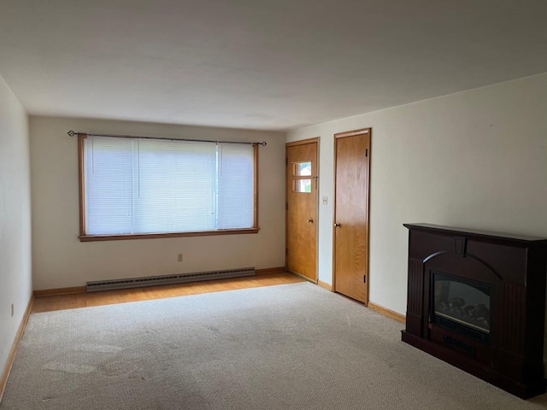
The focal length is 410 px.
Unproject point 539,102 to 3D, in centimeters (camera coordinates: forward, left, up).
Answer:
(299, -196, 75)

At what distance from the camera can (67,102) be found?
13.7 ft

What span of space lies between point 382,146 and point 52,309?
414 centimetres

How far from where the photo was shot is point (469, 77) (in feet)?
10.2

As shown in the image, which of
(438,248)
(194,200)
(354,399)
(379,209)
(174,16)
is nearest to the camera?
(174,16)

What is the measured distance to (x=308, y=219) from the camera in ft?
19.6

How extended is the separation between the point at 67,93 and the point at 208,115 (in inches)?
64.2

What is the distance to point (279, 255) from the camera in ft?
21.8

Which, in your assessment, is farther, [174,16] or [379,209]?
[379,209]

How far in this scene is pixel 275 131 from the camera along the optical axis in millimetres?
6375

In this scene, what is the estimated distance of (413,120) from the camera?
161 inches

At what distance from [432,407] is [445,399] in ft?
0.56

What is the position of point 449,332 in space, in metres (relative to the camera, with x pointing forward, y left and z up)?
(3.36, -1.46, -1.06)

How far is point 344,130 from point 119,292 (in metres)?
3.61

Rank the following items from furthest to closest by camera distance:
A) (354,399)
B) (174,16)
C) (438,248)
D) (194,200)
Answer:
(194,200), (438,248), (354,399), (174,16)

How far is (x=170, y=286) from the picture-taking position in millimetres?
5707

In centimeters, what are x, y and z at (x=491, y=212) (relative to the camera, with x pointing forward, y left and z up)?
(333, -178, -6)

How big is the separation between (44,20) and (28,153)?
3.38 metres

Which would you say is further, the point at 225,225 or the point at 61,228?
the point at 225,225

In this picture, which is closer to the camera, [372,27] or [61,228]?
[372,27]

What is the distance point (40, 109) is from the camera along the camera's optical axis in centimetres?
458

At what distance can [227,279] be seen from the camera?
20.1 ft

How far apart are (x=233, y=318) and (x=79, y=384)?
174 cm
